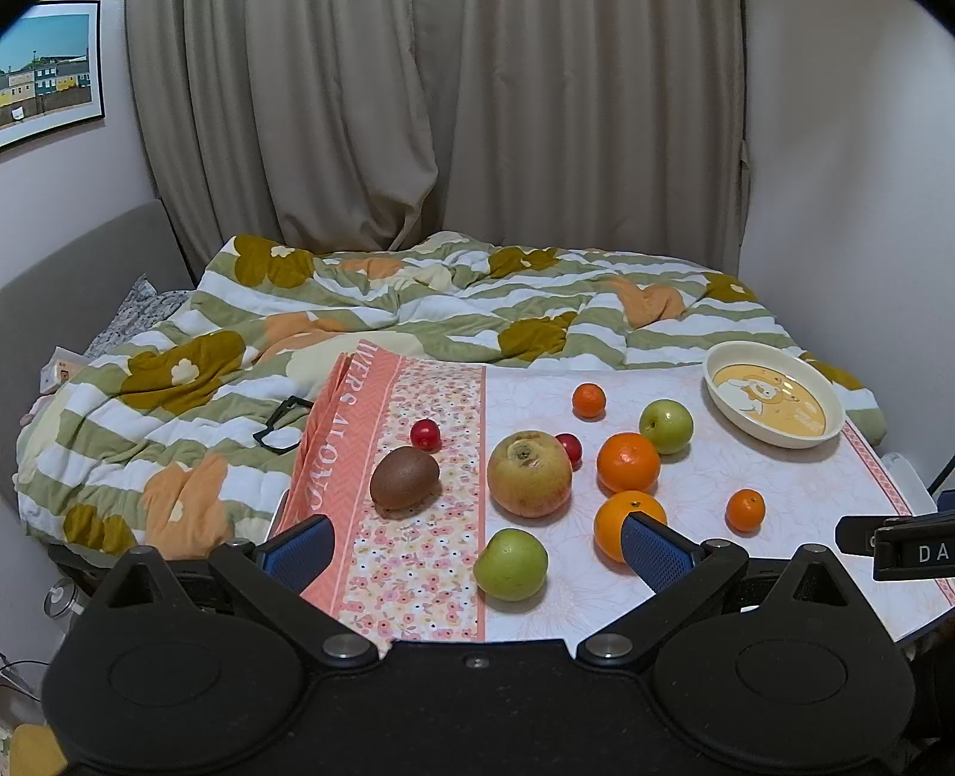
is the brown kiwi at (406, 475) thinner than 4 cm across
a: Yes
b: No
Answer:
b
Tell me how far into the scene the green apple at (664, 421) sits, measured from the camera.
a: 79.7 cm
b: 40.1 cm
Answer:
b
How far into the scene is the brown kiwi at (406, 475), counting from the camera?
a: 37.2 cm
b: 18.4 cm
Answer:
a
